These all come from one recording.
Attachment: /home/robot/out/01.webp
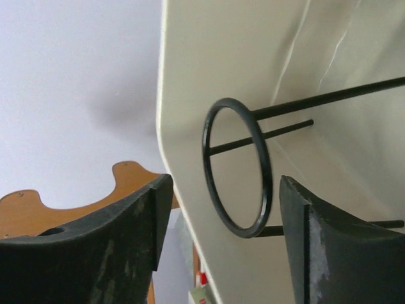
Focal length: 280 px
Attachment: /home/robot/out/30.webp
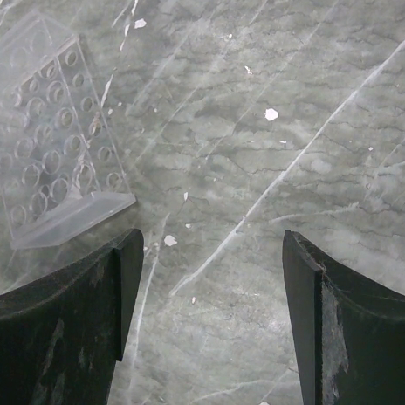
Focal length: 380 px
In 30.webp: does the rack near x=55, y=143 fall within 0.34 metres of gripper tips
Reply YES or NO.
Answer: YES.
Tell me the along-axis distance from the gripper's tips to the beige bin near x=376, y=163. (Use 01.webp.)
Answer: 0.052 metres.
